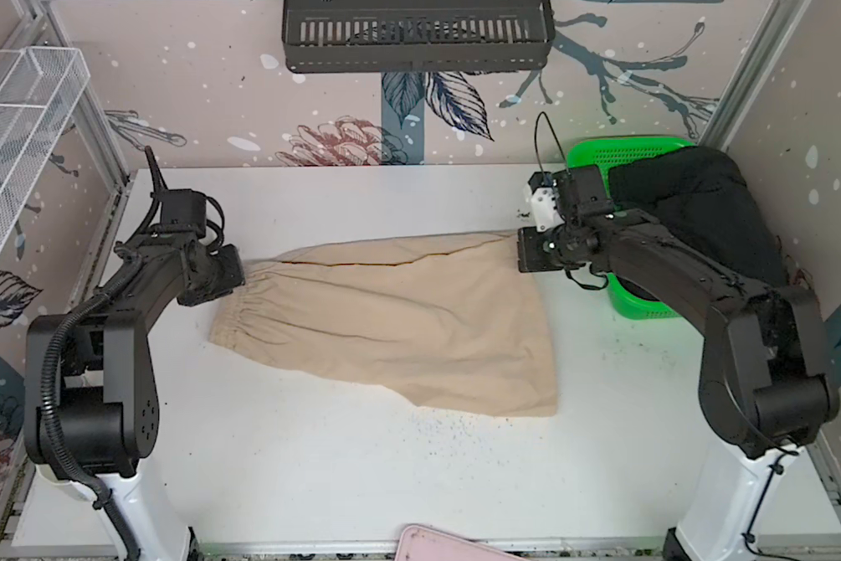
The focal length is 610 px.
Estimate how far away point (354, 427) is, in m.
0.89
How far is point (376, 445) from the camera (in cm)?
86.7
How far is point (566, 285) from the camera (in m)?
1.05
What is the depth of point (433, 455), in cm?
87.2
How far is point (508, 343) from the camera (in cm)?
94.2
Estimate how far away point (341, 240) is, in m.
1.08
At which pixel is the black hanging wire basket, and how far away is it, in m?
(354, 26), 0.953 m
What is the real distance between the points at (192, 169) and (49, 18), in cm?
37.6
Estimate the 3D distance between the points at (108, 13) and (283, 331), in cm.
60.1
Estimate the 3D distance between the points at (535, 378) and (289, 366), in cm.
37.8
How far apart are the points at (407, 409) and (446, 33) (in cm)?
63.3
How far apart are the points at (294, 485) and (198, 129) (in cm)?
69.2
